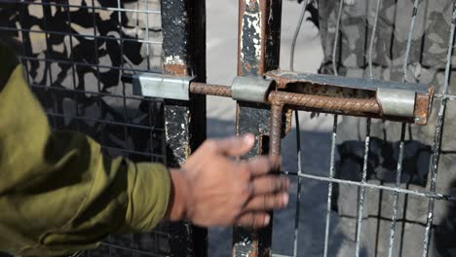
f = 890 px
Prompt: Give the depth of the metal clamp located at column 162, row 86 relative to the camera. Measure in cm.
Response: The camera is 153.6 cm from the metal clamp located at column 162, row 86.

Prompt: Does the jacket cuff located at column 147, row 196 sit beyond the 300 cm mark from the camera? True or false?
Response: False.

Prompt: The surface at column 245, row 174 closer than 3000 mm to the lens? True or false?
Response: True.

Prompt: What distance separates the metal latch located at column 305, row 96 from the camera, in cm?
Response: The depth is 142.7 cm.

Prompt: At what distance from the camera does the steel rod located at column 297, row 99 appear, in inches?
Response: The depth is 56.3 in.

